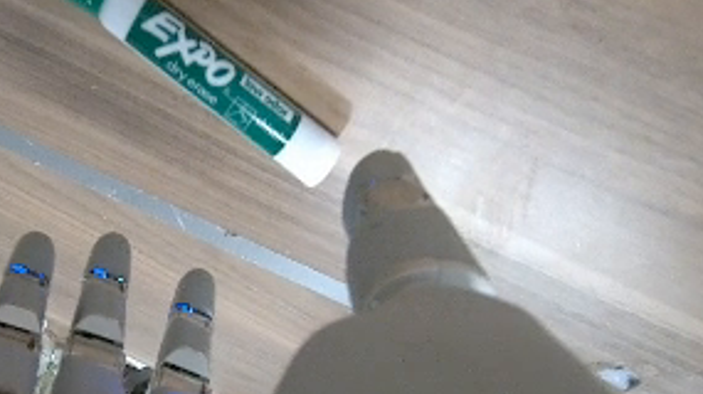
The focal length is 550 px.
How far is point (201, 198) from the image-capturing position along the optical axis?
26.1cm

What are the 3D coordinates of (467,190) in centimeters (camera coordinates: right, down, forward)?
(3.9, 0.0, 22.3)

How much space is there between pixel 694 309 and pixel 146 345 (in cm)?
35.3

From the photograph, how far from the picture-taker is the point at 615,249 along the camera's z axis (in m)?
0.228

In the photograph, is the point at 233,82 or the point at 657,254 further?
the point at 657,254

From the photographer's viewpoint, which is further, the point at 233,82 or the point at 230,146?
the point at 230,146

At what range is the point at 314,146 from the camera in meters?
0.202

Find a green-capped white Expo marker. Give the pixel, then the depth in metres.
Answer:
(186, 52), 0.182 metres

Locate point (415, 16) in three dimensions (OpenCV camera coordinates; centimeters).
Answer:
(1.5, -4.6, 17.8)

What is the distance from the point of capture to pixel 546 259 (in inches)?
9.45

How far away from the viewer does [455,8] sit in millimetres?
174

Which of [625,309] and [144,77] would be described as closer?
[144,77]

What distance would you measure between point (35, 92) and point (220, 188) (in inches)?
3.71

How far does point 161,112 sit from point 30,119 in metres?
0.080

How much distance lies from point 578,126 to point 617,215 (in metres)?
0.039

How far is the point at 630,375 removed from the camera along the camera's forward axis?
0.929 feet

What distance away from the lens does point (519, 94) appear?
0.624 feet

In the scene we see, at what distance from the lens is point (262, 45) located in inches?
7.62
